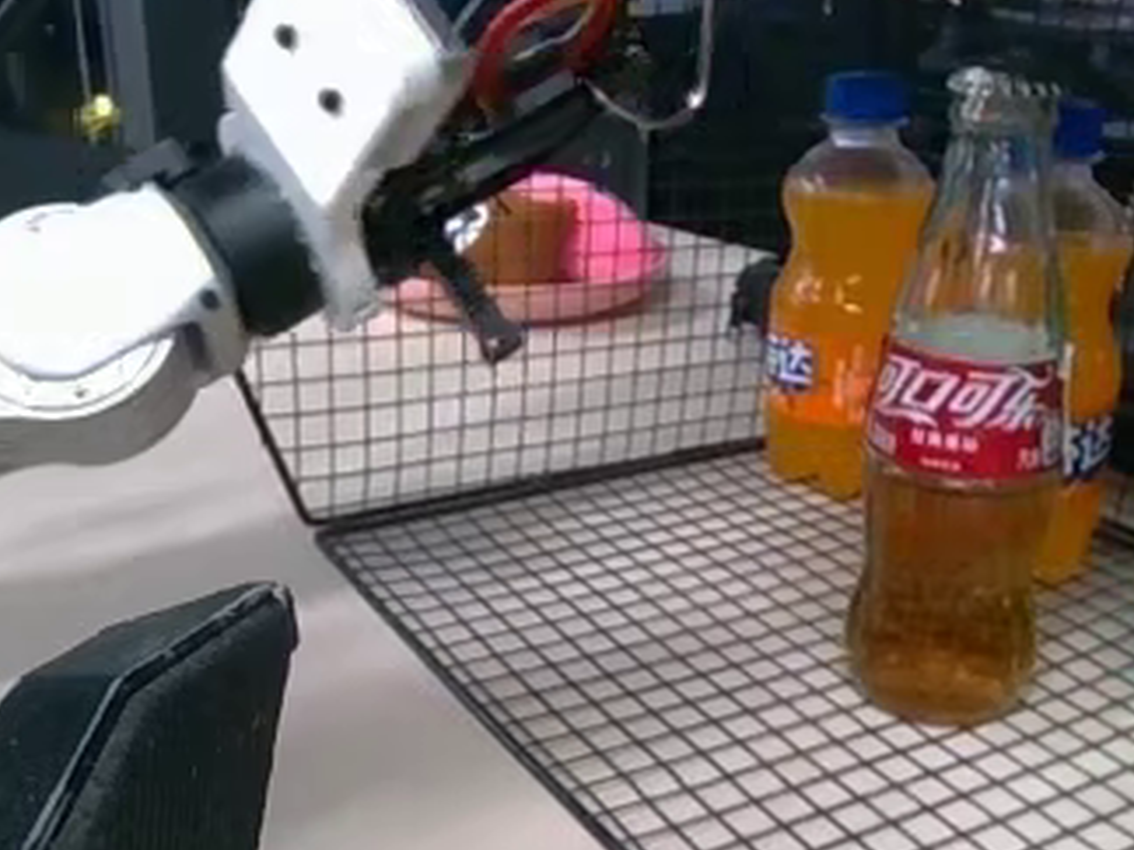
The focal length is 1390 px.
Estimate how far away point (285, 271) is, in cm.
34.0
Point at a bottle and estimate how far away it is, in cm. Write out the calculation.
Position in the image: (960, 484)
Edge pixels: (938, 722), (999, 78)
Size in pixels = √((999 - 938)² + (722 - 78)²) = 647 px
True size ≈ 17.4 cm
Distance = focal length × true size / size in pixels = 1390 × 17.4 / 647 = 37.4 cm
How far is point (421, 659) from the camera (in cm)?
41.4
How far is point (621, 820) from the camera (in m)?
0.344
